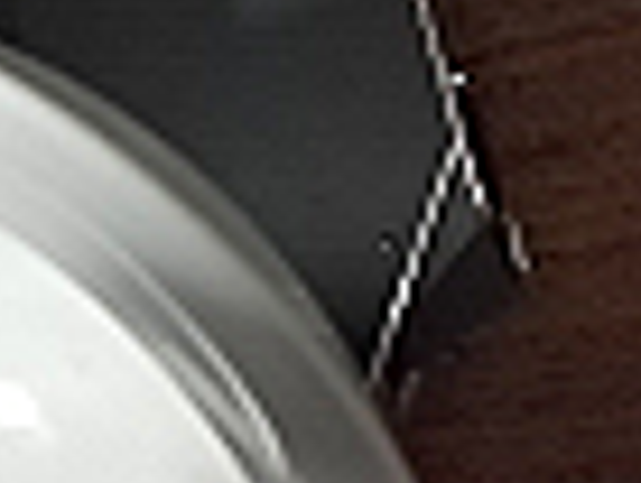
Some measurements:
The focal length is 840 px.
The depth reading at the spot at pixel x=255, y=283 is 11.6cm.
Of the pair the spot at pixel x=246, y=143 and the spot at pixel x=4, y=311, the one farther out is the spot at pixel x=246, y=143.
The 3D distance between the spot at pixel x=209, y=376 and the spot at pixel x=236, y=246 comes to 1.9cm.
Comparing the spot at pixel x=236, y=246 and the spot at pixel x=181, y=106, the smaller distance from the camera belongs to the spot at pixel x=236, y=246.
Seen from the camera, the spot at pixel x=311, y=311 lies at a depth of 12.3cm.
